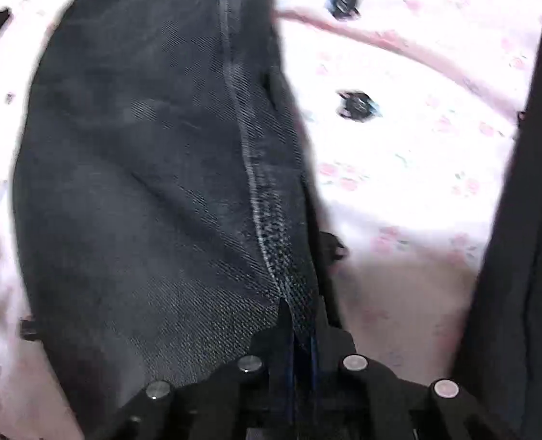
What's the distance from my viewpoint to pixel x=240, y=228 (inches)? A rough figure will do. 5
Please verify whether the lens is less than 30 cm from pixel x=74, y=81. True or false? true
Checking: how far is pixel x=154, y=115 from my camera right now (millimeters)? 158
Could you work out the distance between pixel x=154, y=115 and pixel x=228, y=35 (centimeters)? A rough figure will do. 7
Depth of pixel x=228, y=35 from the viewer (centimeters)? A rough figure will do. 15
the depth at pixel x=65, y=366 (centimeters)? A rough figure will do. 14
